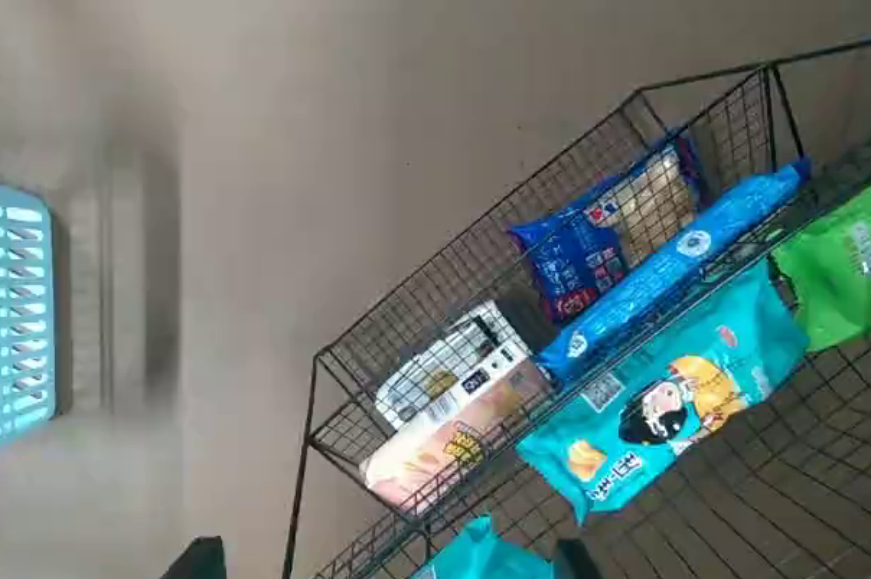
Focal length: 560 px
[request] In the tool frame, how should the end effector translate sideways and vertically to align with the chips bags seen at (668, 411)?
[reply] right: 0.105m, then up: 0.022m
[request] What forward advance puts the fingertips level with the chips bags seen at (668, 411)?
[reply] 0.068m
